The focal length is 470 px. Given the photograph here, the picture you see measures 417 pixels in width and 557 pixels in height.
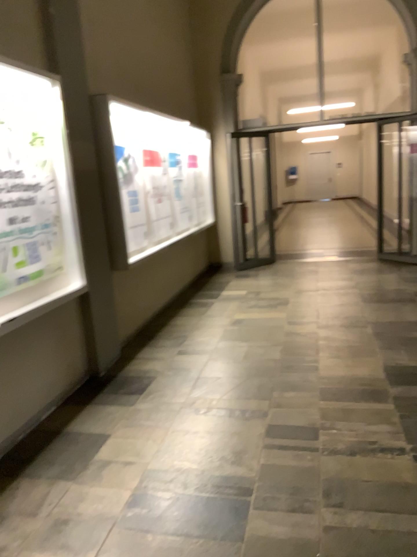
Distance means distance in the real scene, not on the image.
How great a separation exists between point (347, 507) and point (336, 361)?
167 centimetres

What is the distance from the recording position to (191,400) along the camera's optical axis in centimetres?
320

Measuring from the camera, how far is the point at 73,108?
3375mm

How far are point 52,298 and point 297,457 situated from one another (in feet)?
5.74

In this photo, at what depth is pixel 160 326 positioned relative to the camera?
4953 millimetres

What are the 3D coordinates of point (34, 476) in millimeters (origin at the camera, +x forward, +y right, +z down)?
(2463, -915, 1079)

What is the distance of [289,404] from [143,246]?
2.54m

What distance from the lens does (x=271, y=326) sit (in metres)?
4.64

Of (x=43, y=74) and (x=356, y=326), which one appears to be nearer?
(x=43, y=74)

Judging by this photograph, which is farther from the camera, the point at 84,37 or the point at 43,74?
the point at 84,37

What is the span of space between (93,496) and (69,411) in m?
1.01

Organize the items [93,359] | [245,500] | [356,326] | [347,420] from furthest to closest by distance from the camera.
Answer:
[356,326] → [93,359] → [347,420] → [245,500]

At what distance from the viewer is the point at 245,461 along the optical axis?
2.46 m

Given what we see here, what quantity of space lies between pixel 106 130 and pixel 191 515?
306 centimetres

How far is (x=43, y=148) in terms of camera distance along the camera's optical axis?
3.08 meters

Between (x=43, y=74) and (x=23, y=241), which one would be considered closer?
(x=23, y=241)

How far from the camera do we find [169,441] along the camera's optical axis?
2693mm

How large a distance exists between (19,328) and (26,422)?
0.60 m

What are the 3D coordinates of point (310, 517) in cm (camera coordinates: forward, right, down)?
(202, 45, 106)

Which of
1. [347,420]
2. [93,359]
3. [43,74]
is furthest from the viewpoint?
[93,359]

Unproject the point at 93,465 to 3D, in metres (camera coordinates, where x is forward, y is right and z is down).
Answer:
(2.51, -0.62, 1.04)

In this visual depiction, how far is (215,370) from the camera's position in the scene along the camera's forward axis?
3.69 meters

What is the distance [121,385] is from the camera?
3.55 meters
